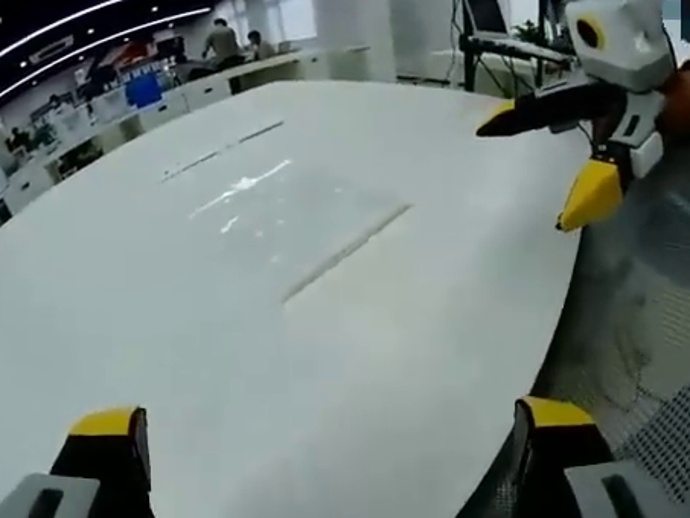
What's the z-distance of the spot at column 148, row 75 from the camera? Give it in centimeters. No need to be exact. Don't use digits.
One hundred seventy-seven centimetres.
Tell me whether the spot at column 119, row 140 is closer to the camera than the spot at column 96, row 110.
No.
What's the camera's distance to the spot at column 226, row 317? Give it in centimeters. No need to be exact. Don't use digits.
Twenty-four centimetres.
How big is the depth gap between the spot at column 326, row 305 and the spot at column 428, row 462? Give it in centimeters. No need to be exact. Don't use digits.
Ten centimetres.
